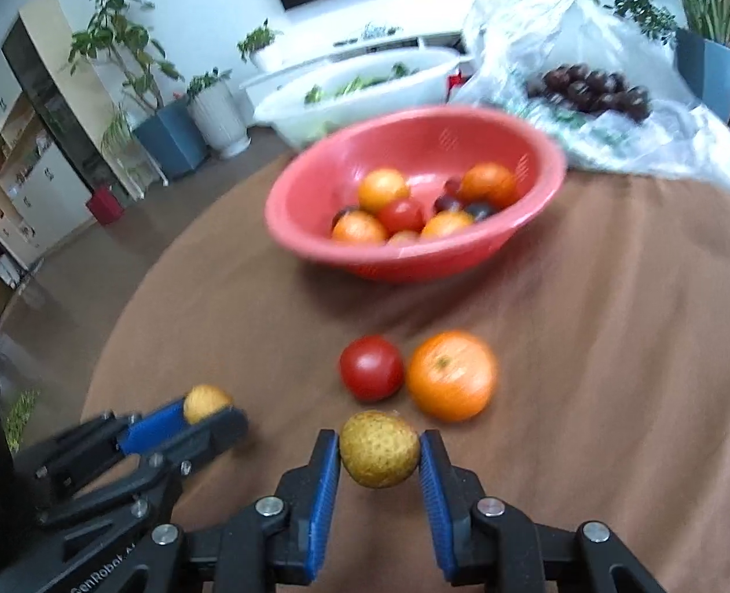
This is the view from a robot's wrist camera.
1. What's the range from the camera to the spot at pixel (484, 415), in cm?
Roughly 15.4 centimeters.
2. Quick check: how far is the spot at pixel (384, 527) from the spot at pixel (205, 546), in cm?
Straight line: 9.7 centimeters.
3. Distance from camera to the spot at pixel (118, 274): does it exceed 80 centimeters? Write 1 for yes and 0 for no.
1
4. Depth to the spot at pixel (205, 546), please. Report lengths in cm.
6.1 centimeters.
